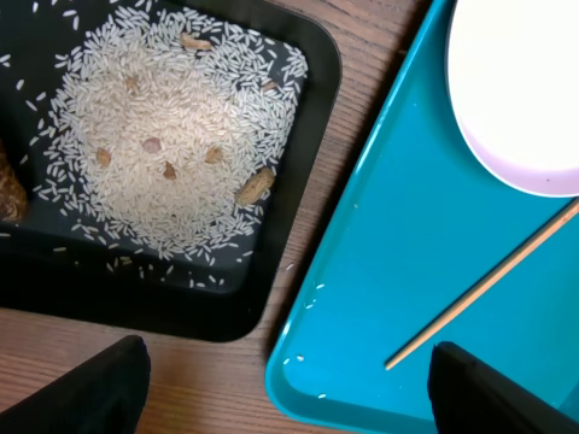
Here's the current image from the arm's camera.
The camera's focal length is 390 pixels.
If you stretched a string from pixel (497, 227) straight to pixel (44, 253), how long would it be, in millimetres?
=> 305
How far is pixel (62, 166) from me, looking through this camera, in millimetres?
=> 223
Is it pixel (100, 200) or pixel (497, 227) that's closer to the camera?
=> pixel (100, 200)
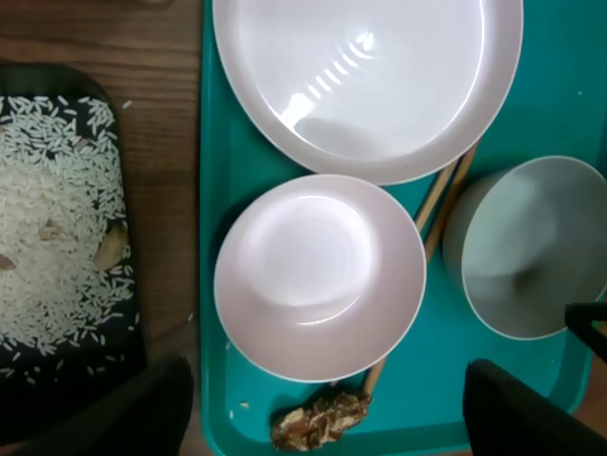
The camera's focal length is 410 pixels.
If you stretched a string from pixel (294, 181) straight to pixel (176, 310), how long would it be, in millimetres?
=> 116
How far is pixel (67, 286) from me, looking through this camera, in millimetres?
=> 247
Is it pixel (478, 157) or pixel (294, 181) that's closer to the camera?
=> pixel (294, 181)
